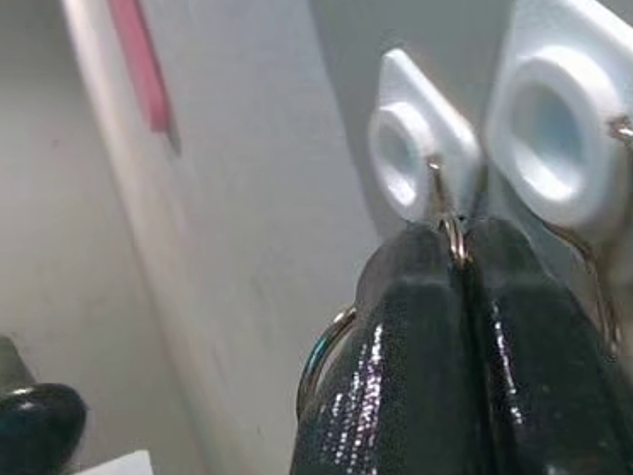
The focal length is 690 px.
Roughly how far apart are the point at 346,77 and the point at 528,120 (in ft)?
0.351

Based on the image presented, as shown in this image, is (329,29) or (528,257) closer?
(528,257)

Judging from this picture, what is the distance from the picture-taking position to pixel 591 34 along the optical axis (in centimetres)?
10.3

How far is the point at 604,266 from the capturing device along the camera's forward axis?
0.389 feet

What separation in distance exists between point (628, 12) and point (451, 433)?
77 mm

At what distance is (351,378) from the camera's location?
6.6 centimetres

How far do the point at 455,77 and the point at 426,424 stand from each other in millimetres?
113

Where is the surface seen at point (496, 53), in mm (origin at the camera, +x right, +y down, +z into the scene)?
(37, -38, 139)

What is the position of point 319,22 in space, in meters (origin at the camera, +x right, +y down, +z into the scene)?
(0.001, -0.071, 0.226)

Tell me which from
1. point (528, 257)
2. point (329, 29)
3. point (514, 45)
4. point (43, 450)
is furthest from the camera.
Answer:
point (329, 29)

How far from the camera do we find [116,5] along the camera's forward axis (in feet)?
1.992

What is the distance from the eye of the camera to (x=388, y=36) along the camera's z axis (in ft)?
0.599

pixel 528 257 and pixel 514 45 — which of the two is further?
pixel 514 45

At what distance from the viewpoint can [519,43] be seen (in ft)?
0.395

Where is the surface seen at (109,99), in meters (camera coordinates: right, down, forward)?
(-0.262, -0.177, 0.913)

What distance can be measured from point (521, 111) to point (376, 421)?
0.077 metres

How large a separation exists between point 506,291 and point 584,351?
1.0 cm

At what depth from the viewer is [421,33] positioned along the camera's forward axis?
0.547 feet

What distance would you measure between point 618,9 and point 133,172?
87.4 cm

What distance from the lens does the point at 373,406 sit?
0.062 metres

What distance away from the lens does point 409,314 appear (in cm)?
6.9

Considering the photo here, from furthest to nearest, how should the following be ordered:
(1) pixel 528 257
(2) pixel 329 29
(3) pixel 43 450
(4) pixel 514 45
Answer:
1. (2) pixel 329 29
2. (3) pixel 43 450
3. (4) pixel 514 45
4. (1) pixel 528 257
